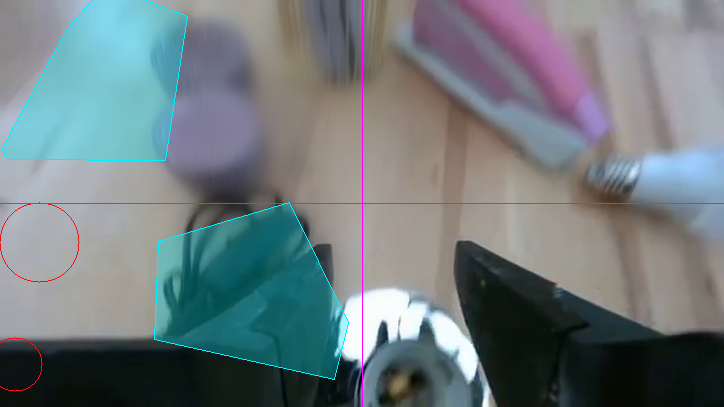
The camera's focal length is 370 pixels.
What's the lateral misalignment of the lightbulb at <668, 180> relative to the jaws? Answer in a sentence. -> Laterally, the lightbulb at <668, 180> lies away from the gripper tips by 178 mm to the right.
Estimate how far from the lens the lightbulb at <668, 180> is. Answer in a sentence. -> In camera coordinates, the lightbulb at <668, 180> has a depth of 226 mm.
